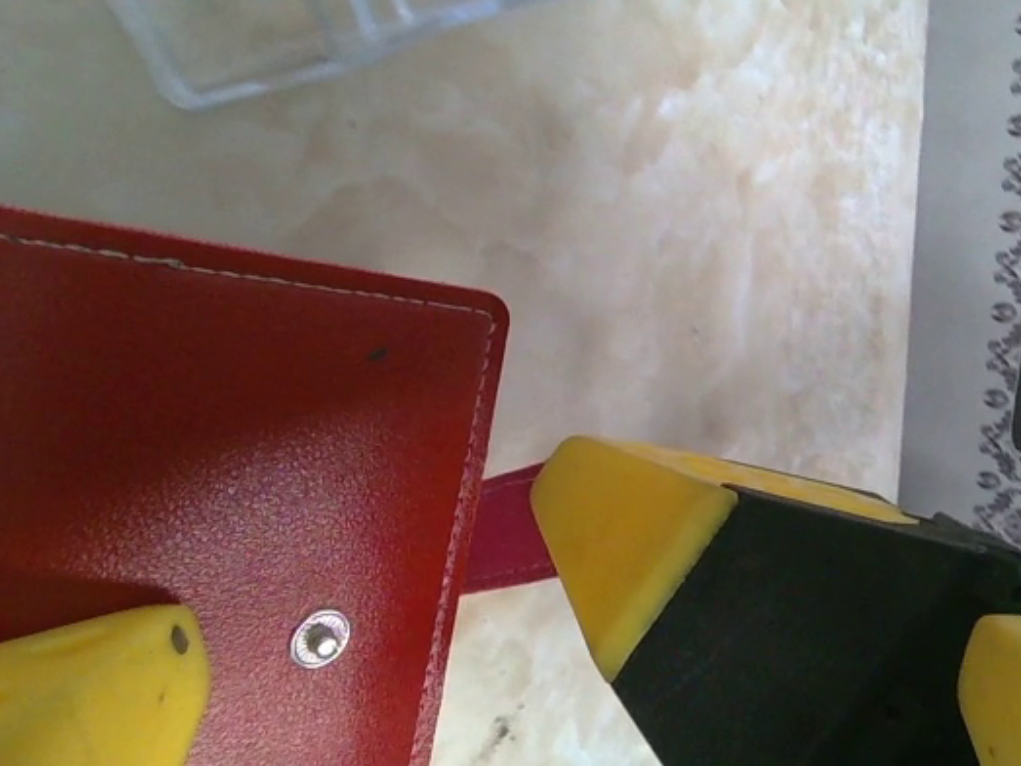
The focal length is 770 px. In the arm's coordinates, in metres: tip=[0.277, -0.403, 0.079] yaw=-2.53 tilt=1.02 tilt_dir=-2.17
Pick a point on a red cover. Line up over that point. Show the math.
Red cover: pixel (241, 436)
Going straight down, the gripper lands at: (388, 583)
Error right in the image ≈ -0.020 m
Error up in the image ≈ 0.026 m
Image right, in the arm's axes = (cos(yaw), sin(yaw)) = (cos(-2.53), sin(-2.53)) = (-0.819, -0.574)
Image up, in the arm's axes = (-sin(yaw), cos(yaw)) = (0.574, -0.819)
Move = error right * image right + error up * image up = -0.020 * (-0.819, -0.574) + 0.026 * (0.574, -0.819) = (0.031, -0.010) m
New position = tip + move = (0.277, -0.403) + (0.031, -0.010) = (0.308, -0.413) m
Length of the move = sqrt(0.031^2 + (-0.010)^2) = 0.033 m
Already lined up (within 0.02 m)? 0.033 >= 0.02, so no
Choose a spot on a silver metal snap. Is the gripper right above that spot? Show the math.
Silver metal snap: pixel (319, 641)
Going straight down, the gripper lands at: (388, 583)
Error right in the image ≈ -0.010 m
Error up in the image ≈ -0.006 m
Image right, in the arm's axes = (cos(yaw), sin(yaw)) = (cos(-2.53), sin(-2.53)) = (-0.819, -0.574)
Image up, in the arm's axes = (-sin(yaw), cos(yaw)) = (0.574, -0.819)
Move = error right * image right + error up * image up = -0.010 * (-0.819, -0.574) + (-0.006) * (0.574, -0.819) = (0.005, 0.011) m
New position = tip + move = (0.277, -0.403) + (0.005, 0.011) = (0.282, -0.392) m
Length of the move = sqrt(0.005^2 + 0.011^2) = 0.012 m
Lined up (within 0.02 m)? 0.012 < 0.02, so yes
